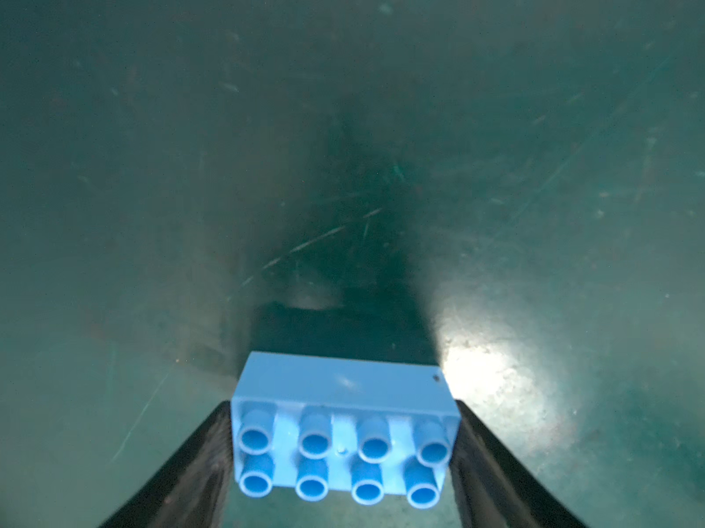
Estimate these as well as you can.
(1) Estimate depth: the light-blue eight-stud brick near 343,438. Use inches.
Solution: 3.1 in from the camera.
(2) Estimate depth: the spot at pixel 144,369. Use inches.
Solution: 3.8 in from the camera.
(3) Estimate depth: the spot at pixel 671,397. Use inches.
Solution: 4.1 in from the camera.
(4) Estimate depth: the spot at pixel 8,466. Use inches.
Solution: 4.4 in from the camera.
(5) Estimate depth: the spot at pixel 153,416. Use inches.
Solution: 4.1 in from the camera.
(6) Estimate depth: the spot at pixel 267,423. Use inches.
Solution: 3.0 in from the camera.
